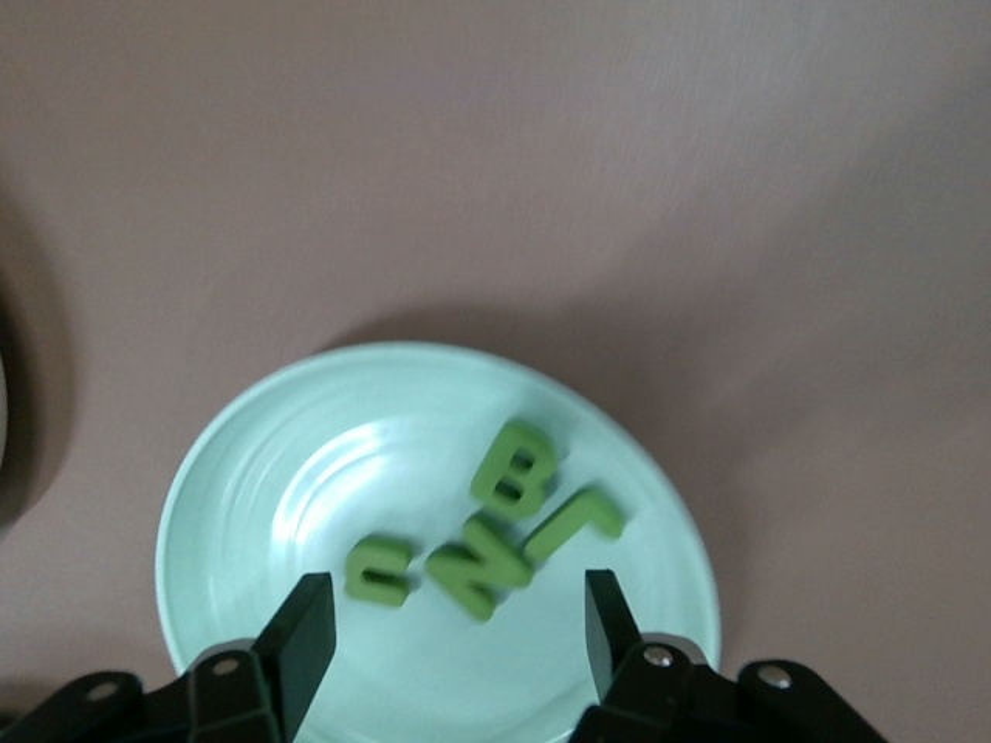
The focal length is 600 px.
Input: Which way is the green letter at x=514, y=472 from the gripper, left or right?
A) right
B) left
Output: A)
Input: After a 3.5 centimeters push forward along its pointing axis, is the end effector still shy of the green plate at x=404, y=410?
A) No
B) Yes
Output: B)
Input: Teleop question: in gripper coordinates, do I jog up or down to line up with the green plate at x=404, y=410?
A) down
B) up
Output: B)
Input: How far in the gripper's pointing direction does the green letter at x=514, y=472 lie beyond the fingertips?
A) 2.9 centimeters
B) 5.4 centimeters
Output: B)
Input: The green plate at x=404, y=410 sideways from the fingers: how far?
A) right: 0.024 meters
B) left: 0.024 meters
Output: B)
